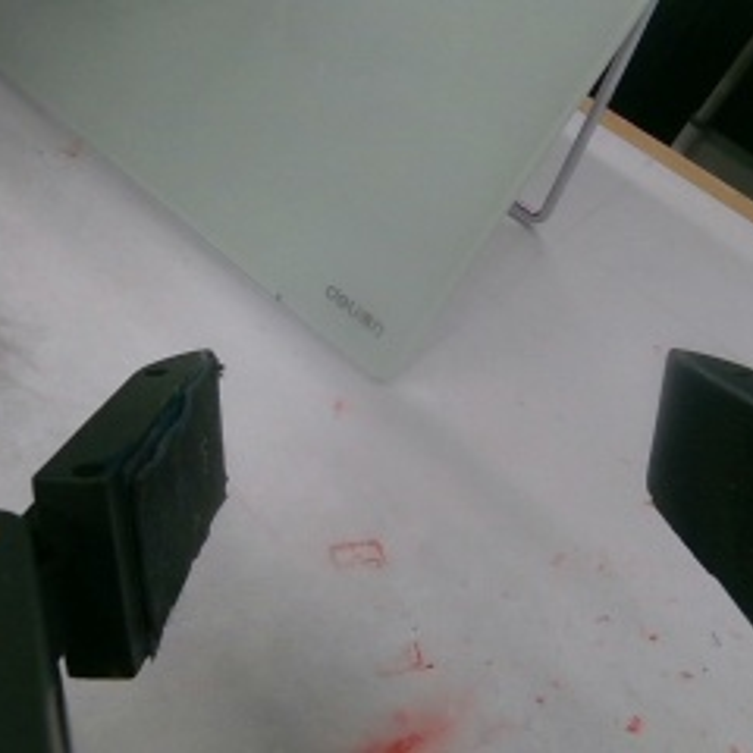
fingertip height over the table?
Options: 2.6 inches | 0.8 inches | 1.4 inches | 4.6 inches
2.6 inches
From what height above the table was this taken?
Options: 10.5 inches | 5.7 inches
5.7 inches
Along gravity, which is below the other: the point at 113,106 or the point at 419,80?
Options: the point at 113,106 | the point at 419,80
the point at 113,106
